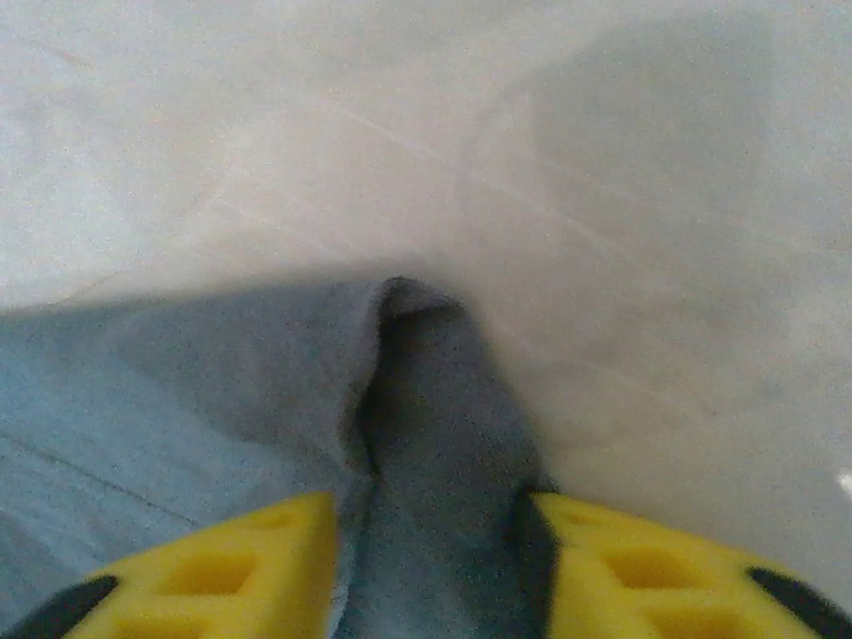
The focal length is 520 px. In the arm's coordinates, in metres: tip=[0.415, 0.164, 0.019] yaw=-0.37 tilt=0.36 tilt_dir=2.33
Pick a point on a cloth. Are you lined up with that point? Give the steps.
Cloth: at (161, 420)
Going straight down, the gripper lands at: (428, 518)
Gap right in the picture ≈ -0.058 m
Gap up in the picture ≈ 0.011 m
Picture right, in the arm's axes = (cos(yaw), sin(yaw)) = (cos(-0.37), sin(-0.37)) = (0.932, -0.362)
Picture up, in the arm's axes = (-sin(yaw), cos(yaw)) = (0.362, 0.932)
Move = gap right · picture right + gap up · picture up = -0.058 · (0.932, -0.362) + 0.011 · (0.362, 0.932) = (-0.050, 0.031) m
New position = tip + move = (0.415, 0.164) + (-0.050, 0.031) = (0.365, 0.195) m
Length of the move = √((-0.050)² + 0.031²) = 0.059 m
Lined up (within 0.02 m)? 0.059 ≥ 0.02, so no
